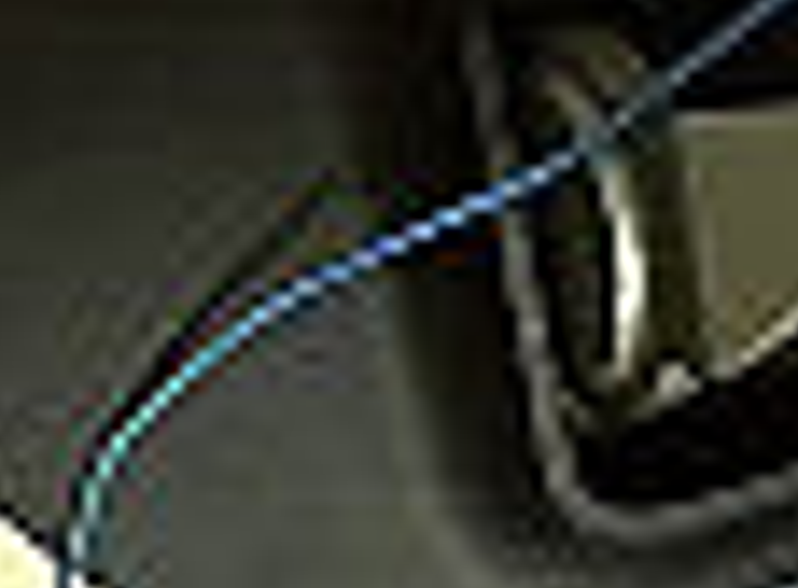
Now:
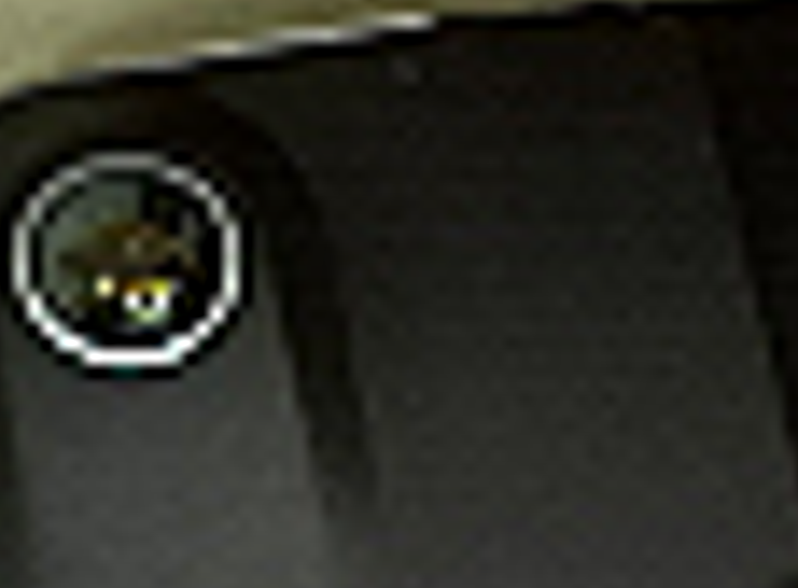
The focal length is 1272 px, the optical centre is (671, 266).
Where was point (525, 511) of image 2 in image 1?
out of view
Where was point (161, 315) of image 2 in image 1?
out of view
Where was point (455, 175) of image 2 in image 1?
out of view
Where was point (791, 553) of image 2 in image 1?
out of view
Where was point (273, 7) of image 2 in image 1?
out of view
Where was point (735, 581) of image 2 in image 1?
out of view
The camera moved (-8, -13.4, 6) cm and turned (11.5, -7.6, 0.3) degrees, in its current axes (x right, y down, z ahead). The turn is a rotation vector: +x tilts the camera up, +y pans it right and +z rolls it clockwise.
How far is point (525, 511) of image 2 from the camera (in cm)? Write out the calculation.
Match in image 1: out of view, so can't triangulate
Depth: about 36.0 cm
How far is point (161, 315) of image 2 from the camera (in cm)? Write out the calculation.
Match in image 1: out of view, so can't triangulate
Depth: about 33.2 cm
